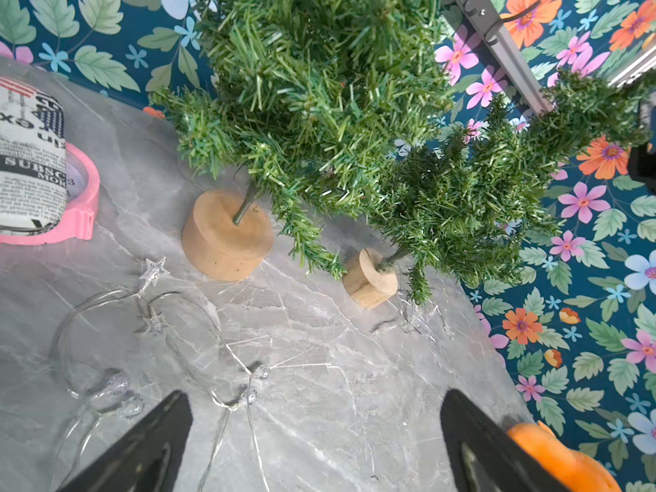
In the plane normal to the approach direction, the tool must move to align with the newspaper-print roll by 9.6 inches to the left and 1.8 inches up.
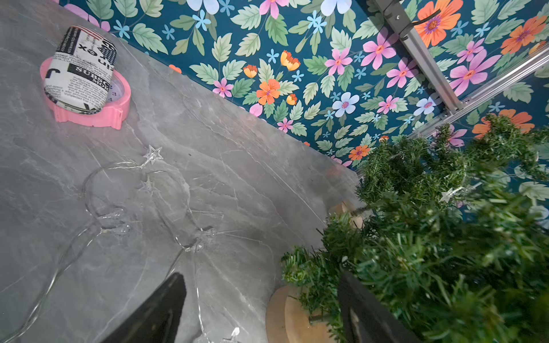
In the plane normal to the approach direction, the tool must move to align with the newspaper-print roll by 9.5 inches to the left and 2.9 inches up.
